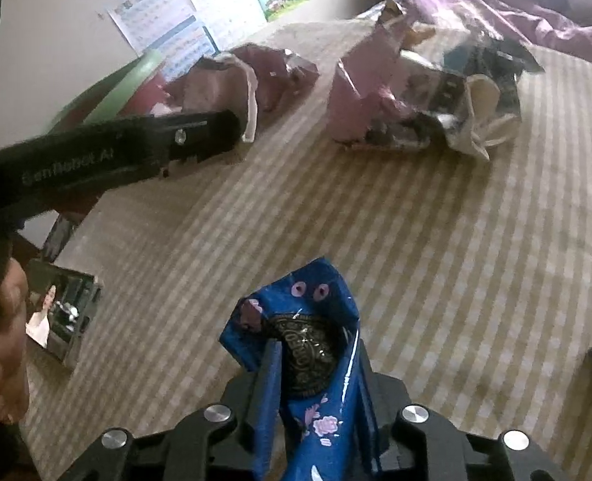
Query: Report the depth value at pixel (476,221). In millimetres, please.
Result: 155 mm.
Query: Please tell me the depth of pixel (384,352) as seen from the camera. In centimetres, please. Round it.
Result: 14 cm.
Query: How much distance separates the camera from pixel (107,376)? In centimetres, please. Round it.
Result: 18 cm.
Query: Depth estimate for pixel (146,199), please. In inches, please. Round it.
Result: 10 in.
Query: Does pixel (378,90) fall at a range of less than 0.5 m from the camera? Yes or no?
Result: Yes.
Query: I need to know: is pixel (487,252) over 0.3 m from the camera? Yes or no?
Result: No.
